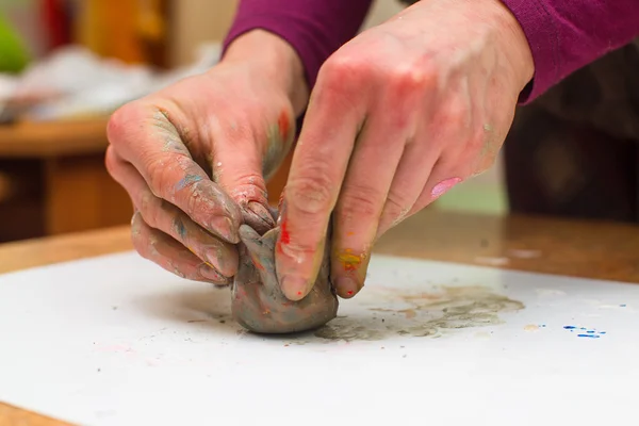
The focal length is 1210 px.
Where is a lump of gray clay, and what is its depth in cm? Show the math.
Position in the image: (267, 292)
Opposite edges: (240, 260), (320, 326)
Apparent size = √((320 − 240)² + (326 − 260)²) = 104 px
Actual size ≈ 4.1 cm
Depth = focal length × actual size ÷ apparent size = 1210 × 4.1 ÷ 104 = 47.7 cm
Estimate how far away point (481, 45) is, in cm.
47.1
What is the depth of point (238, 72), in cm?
57.9
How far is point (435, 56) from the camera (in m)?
0.455
